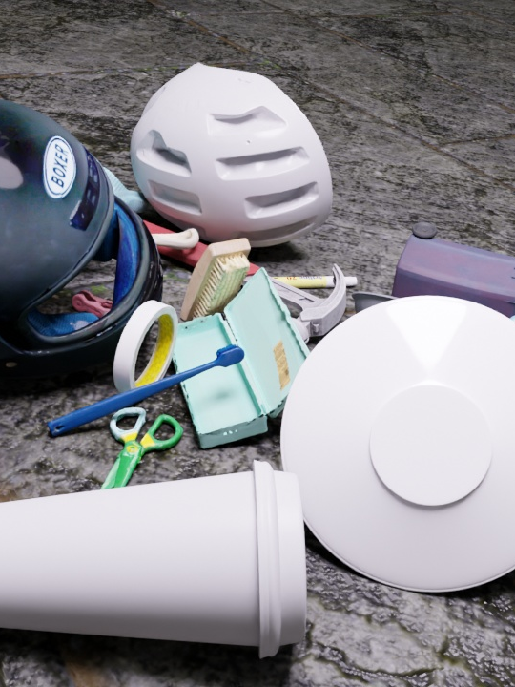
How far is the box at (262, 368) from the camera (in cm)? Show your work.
Edge pixels: (200, 318), (262, 434)
Actual size parallel to the image plane ~ 13.0 cm
Apparent size = sqrt((262 - 200)**2 + (434 - 318)**2) = 132 px
Focal length ~ 880 px
Depth = focal length * actual size / apparent size = 880 * 13.0 / 132 = 86.7 cm
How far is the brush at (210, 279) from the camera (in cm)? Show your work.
Edge pixels: (239, 238), (193, 318)
Actual size parallel to the image plane ~ 10.0 cm
Apparent size = sqrt((239 - 193)**2 + (318 - 238)**2) = 92 px
Depth = focal length * actual size / apparent size = 880 * 10.0 / 92 = 95.7 cm
